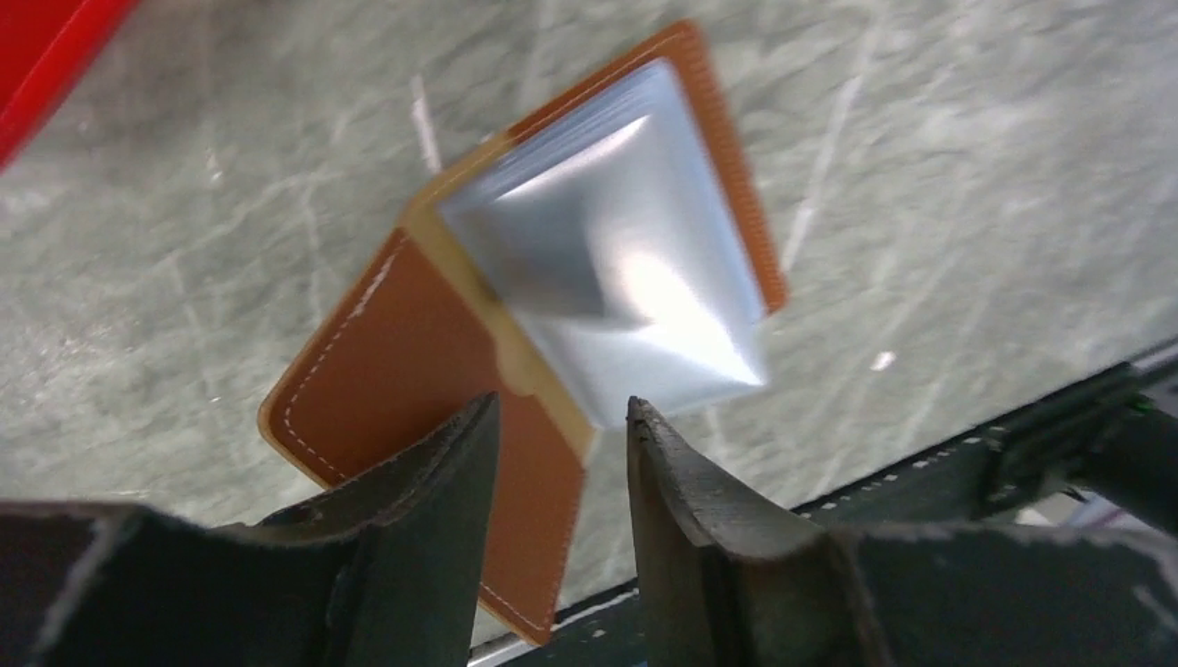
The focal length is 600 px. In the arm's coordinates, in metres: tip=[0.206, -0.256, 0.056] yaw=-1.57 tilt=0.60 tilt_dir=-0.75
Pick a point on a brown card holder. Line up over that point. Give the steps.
Brown card holder: at (418, 346)
Going straight down, the gripper lands at: (525, 358)
Offset right in the image ≈ -0.032 m
Offset up in the image ≈ 0.019 m
Image right, in the arm's axes = (cos(yaw), sin(yaw)) = (cos(-1.57), sin(-1.57)) = (0.001, -1.000)
Image up, in the arm's axes = (-sin(yaw), cos(yaw)) = (1.000, 0.001)
Move = offset right × image right + offset up × image up = -0.032 × (0.001, -1.000) + 0.019 × (1.000, 0.001) = (0.019, 0.032) m
Target = tip + move = (0.206, -0.256) + (0.019, 0.032) = (0.225, -0.224) m
Length of the move = √(0.019² + 0.032²) = 0.037 m
Lined up already (within 0.02 m)? 0.037 ≥ 0.02, so no
